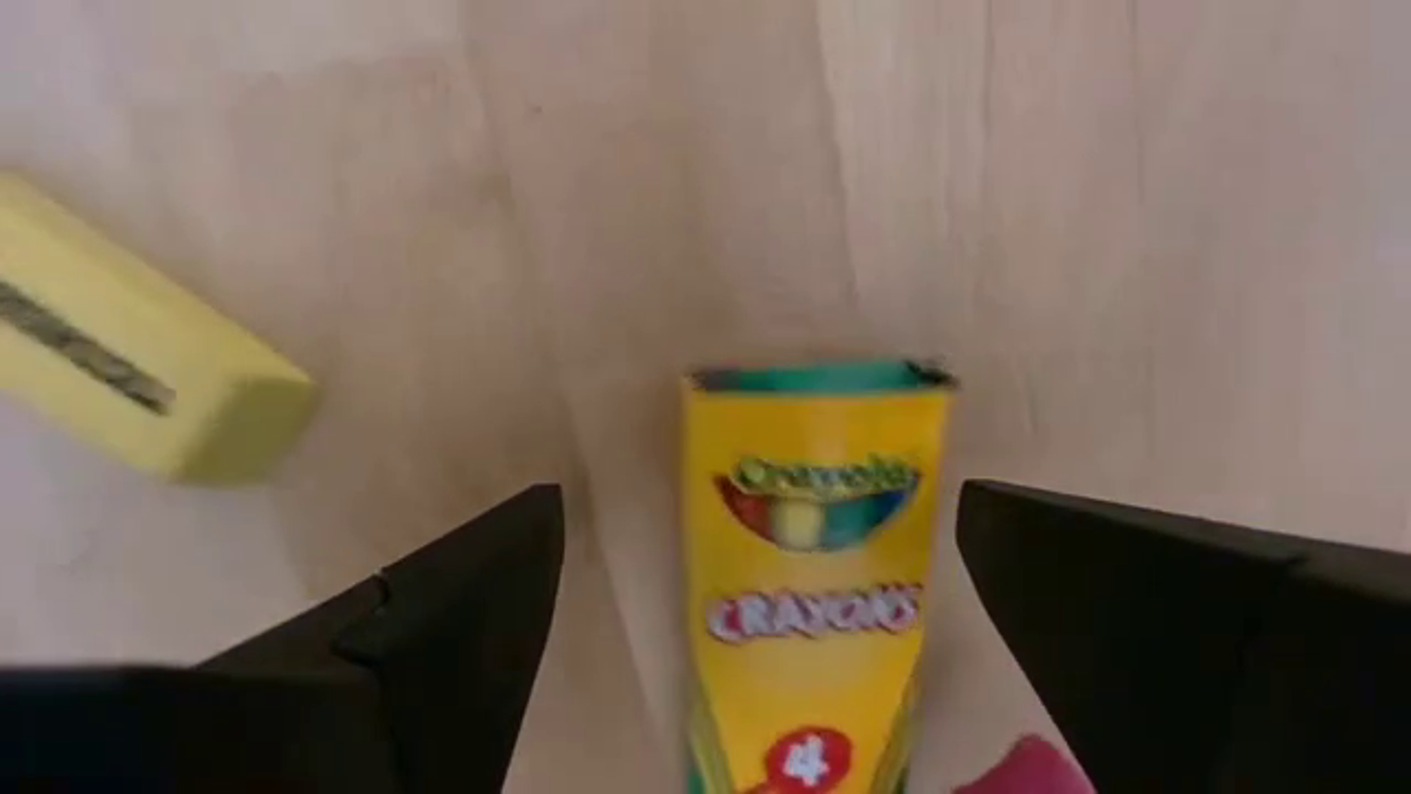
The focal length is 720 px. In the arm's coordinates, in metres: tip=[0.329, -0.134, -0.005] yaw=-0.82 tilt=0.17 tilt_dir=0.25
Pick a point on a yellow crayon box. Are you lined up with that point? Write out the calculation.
Yellow crayon box: at (814, 578)
Where the gripper would land: (771, 516)
Gap right in the picture ≈ 0.004 m
Gap up in the picture ≈ -0.003 m
Picture right, in the arm's axes = (cos(yaw), sin(yaw)) = (cos(-0.82), sin(-0.82)) = (0.682, -0.731)
Picture up, in the arm's axes = (-sin(yaw), cos(yaw)) = (0.731, 0.682)
Move = gap right · picture right + gap up · picture up = 0.004 · (0.682, -0.731) + (-0.003) · (0.731, 0.682) = (0.001, -0.005) m
Target = tip + move = (0.329, -0.134) + (0.001, -0.005) = (0.330, -0.139) m
Length of the move = √(0.001² + (-0.005)²) = 0.005 m
Lined up (within 0.02 m)? 0.005 < 0.02, so yes
